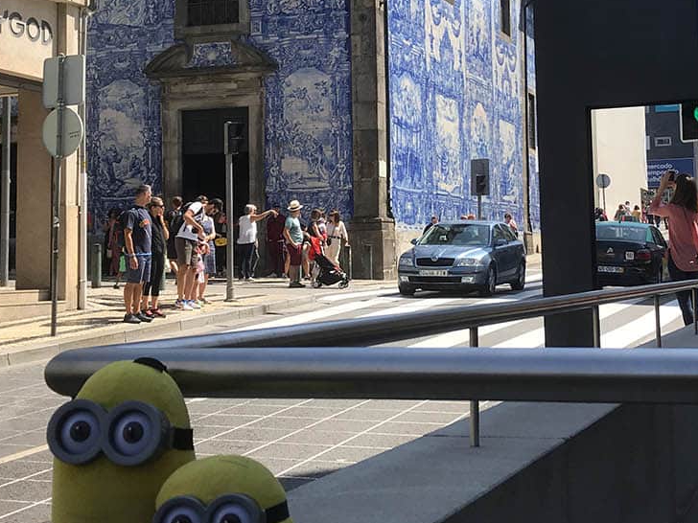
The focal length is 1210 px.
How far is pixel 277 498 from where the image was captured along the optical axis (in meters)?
1.94

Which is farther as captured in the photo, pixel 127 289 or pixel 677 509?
pixel 127 289

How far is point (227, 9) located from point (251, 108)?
259cm

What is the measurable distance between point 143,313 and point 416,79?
16256 mm

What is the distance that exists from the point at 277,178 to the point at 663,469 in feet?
75.7

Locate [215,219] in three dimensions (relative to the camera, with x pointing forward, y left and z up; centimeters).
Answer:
(2724, 295, 95)

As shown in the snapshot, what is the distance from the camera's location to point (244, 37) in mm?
29618

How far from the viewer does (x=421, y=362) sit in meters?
2.05

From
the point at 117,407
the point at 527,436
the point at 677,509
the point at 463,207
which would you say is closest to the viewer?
the point at 117,407

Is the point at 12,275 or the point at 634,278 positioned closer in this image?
the point at 634,278

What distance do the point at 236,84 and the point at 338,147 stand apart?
124 inches

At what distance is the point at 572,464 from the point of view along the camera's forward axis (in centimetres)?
492

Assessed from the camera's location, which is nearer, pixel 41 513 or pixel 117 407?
pixel 117 407

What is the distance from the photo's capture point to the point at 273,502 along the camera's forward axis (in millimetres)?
1934

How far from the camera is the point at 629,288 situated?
21.8 ft

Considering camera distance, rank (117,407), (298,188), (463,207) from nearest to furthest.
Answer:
(117,407), (298,188), (463,207)

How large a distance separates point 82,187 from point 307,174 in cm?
1049

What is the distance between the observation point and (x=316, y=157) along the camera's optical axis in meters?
29.0

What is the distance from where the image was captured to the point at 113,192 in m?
30.5

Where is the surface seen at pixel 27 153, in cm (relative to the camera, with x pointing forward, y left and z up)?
(1918, 498, 169)

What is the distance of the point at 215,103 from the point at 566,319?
22593 millimetres

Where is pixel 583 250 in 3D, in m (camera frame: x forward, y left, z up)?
(8.84, -1.73, 0.08)

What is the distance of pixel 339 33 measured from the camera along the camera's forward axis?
2879 centimetres
